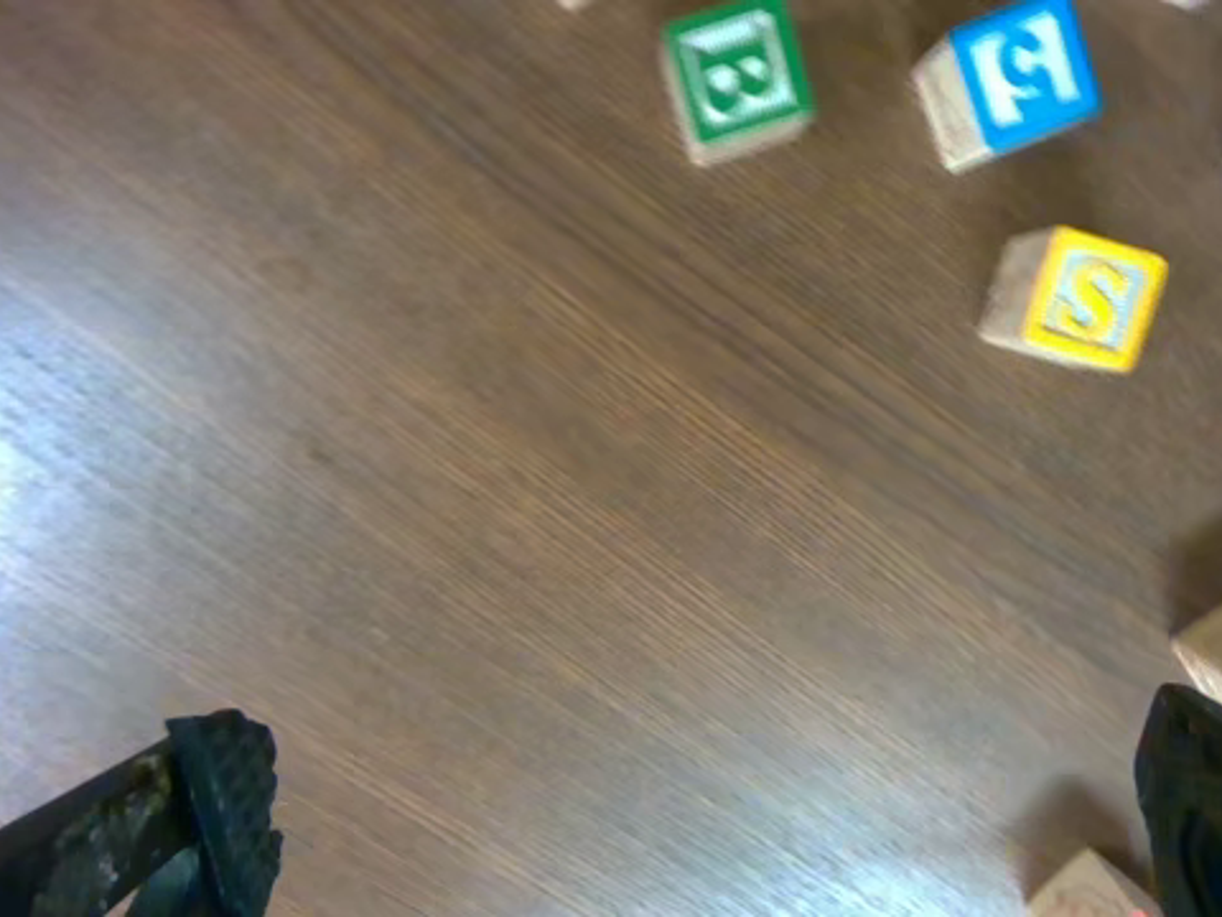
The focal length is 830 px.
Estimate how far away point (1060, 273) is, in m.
0.212
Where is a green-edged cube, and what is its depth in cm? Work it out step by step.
Position in the image: (734, 62)
Endpoints: (674, 98), (800, 60)
Apparent size = √((800 - 674)² + (98 - 60)²) = 132 px
Physical size ≈ 3.2 cm
Distance = focal length · physical size / apparent size = 830 · 3.2 / 132 = 20.1 cm
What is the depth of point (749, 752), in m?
0.265
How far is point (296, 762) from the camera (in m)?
0.263
